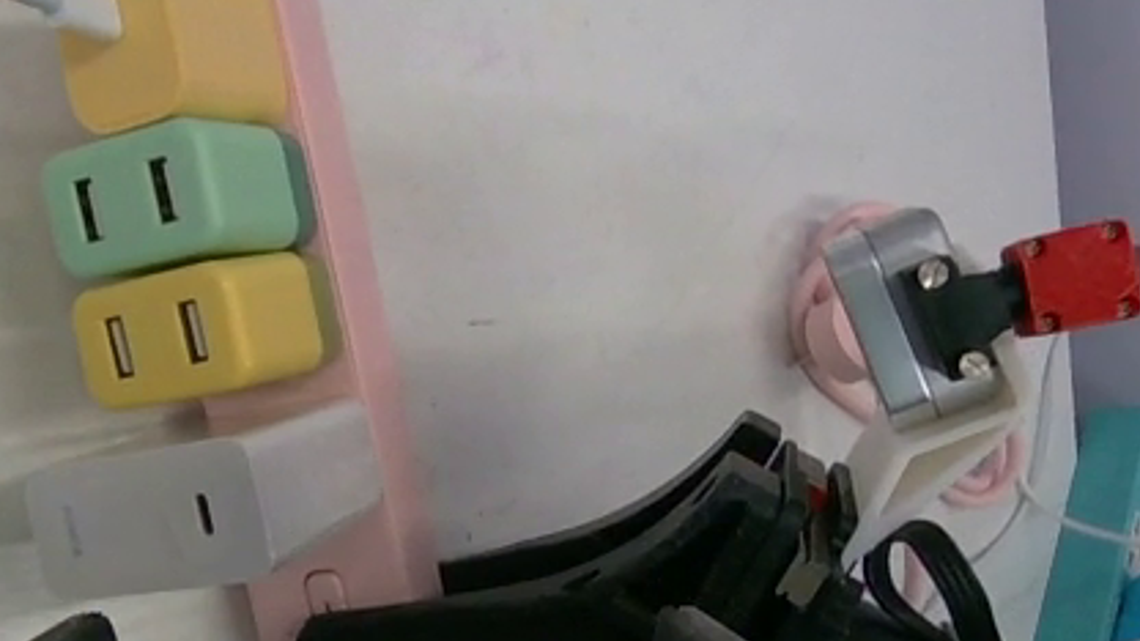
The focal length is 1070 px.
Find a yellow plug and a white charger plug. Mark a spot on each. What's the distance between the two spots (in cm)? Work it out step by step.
Yellow plug: pixel (198, 50), depth ≈ 20.9 cm
White charger plug: pixel (212, 513), depth ≈ 20.5 cm
Offset in the image plane ≈ 9.1 cm
Depth offset = 20.9 − 20.5 = 0.4 cm
Total distance = √(offset in the image plane² + depth offset²) = √(9.1² + 0.4²) = 9.1 cm
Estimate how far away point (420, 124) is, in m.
0.320
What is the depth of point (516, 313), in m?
0.341
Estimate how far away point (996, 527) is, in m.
0.517
